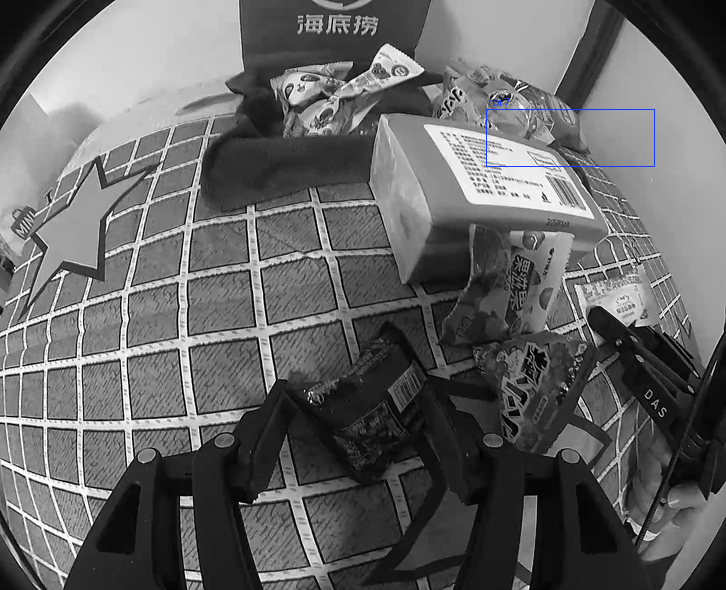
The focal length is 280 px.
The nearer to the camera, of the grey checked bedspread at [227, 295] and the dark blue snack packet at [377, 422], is the dark blue snack packet.
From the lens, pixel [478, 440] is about 7.4 cm away.
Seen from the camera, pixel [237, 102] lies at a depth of 22.6 cm.
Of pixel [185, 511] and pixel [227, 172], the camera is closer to pixel [185, 511].
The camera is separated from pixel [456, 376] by 13.4 cm.
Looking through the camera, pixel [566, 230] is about 12.2 cm away.
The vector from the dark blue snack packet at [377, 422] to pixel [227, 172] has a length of 16.3 cm.
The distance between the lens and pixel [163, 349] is 11.7 cm.
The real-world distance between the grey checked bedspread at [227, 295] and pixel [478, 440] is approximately 13.1 cm.
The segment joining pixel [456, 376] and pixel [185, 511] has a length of 15.0 cm.
